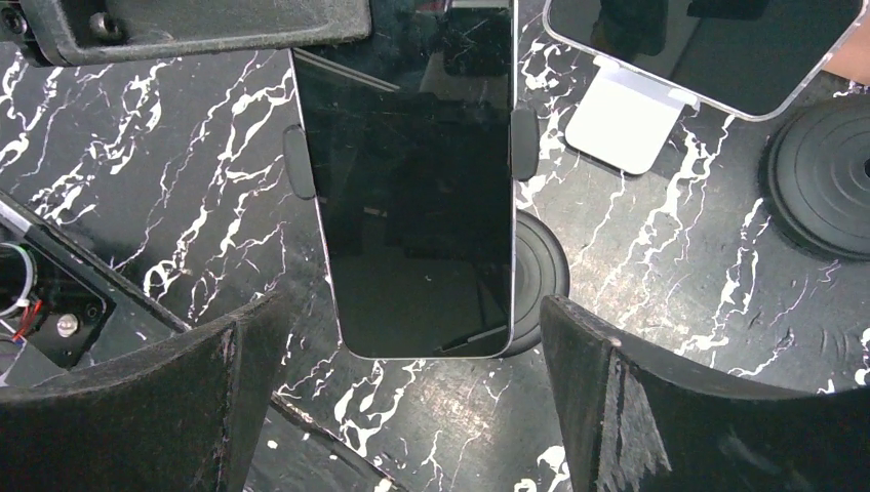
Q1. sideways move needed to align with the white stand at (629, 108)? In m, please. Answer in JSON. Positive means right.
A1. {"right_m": 0.153}

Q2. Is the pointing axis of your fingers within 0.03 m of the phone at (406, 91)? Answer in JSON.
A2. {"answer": false}

